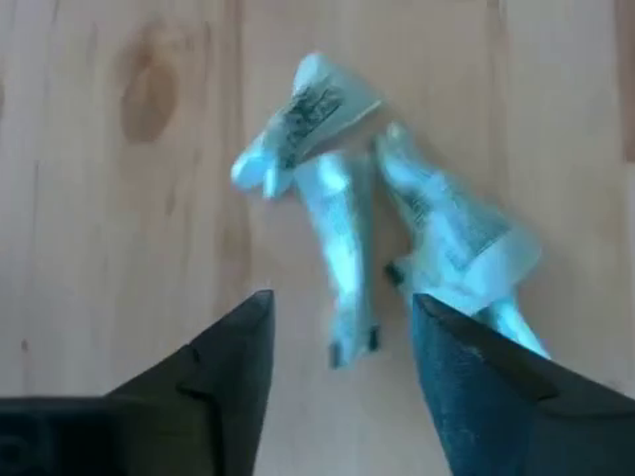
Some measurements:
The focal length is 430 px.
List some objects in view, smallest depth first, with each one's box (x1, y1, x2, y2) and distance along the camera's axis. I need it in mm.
- crumpled plastic wrapper: [374, 123, 548, 357], 122 mm
- crumpled plastic wrapper: [294, 152, 380, 368], 127 mm
- crumpled plastic wrapper: [232, 53, 381, 200], 133 mm

